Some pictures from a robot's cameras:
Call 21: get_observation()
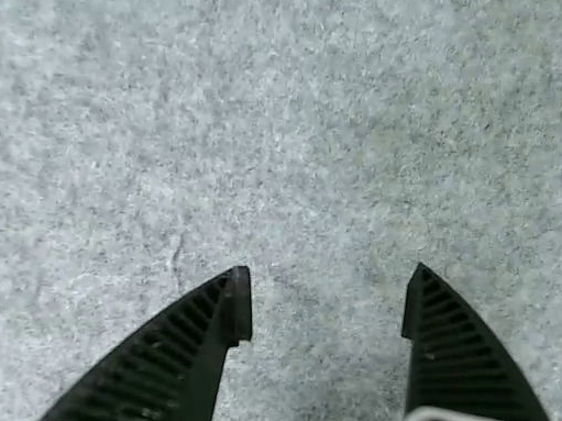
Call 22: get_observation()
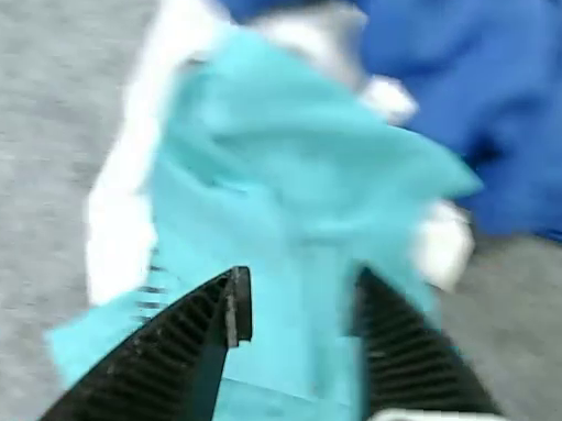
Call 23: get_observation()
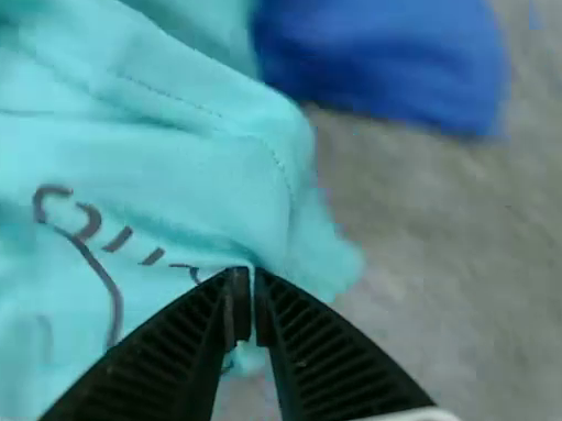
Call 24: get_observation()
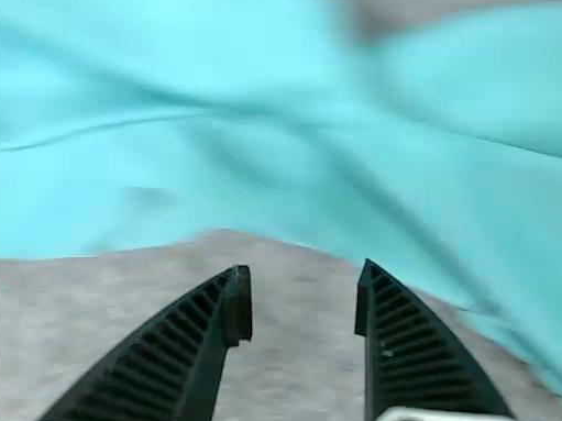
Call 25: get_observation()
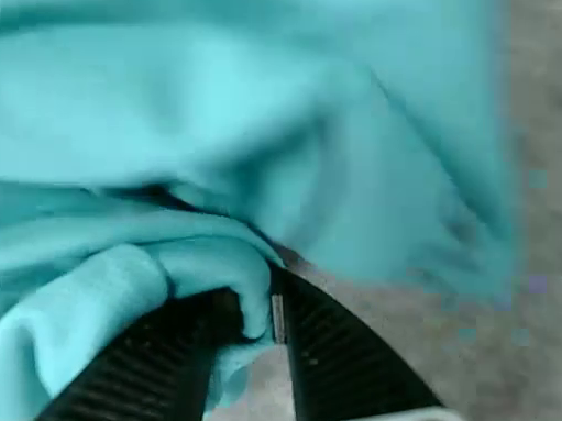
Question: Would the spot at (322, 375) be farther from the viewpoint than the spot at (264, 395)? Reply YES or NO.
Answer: NO

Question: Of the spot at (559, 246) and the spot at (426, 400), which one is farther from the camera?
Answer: the spot at (559, 246)

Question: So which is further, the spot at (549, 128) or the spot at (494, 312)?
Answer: the spot at (494, 312)

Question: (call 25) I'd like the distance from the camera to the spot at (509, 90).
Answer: 139 mm

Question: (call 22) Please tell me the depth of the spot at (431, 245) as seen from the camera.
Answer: 215 mm

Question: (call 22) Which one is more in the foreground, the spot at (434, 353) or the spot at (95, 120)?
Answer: the spot at (434, 353)

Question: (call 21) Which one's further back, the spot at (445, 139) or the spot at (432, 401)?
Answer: the spot at (445, 139)

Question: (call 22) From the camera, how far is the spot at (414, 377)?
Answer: 91 mm

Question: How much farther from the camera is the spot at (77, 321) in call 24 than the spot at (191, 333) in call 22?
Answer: 117 mm

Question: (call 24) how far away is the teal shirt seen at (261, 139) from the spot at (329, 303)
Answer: 82 mm

